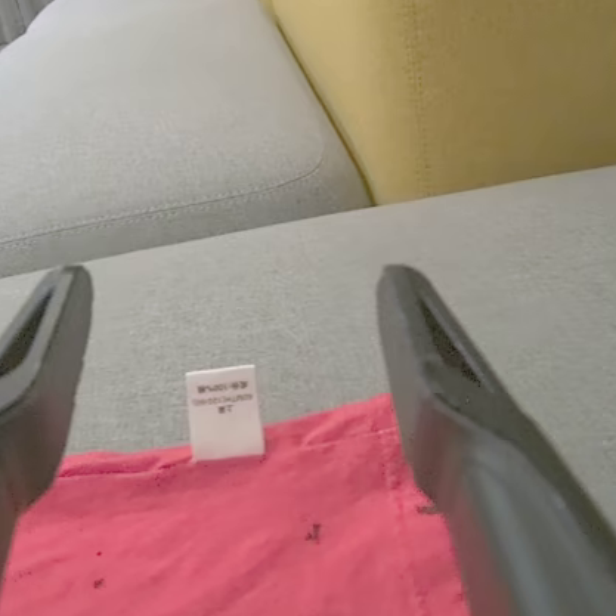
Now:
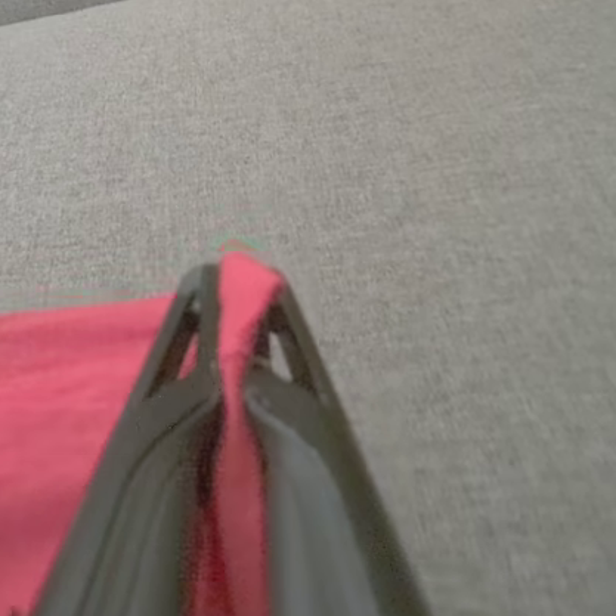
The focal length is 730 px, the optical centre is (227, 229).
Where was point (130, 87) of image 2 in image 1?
[266, 273]
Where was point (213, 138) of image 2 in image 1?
[327, 297]
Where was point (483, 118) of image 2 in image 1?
[496, 283]
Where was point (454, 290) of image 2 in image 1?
[487, 365]
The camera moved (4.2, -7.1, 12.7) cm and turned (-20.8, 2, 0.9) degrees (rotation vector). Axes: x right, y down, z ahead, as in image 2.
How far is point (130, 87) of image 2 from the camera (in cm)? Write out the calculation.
In image 1: (266, 273)
Lens distortion: small
With the camera's turn undone = (266, 273) rotated by (20.8, -2, -0.9) degrees = (240, 1)
Parallax in x = 240 − 130 = 110 px
Pixels from centre = 240 − 227 = 13 px
Depth = (focal length × move right − pixels from centre × move ahead) ÷ parallax = (730 × 4.2 − 13 × 12.7) ÷ 110 = (3066 − 165.1) ÷ 110 = 2900.9 ÷ 110 = 26.4 cm
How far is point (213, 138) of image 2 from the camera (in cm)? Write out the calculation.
In image 1: (327, 297)
Lens distortion: small
With the camera's turn undone = (327, 297) rotated by (20.8, -2, -0.9) degrees = (303, 26)
Parallax in y = 26 − 138 = -112 px
Pixels from centre = 26 − 229 = -203 px
Depth = (focal length × move down − pixels from centre × move ahead) ÷ parallax = (730 × (-7.1) − (-203) × 12.7) ÷ (-112) = (-5183 − (-2578.1)) ÷ (-112) = -2604.9 ÷ (-112) = 23.3 cm
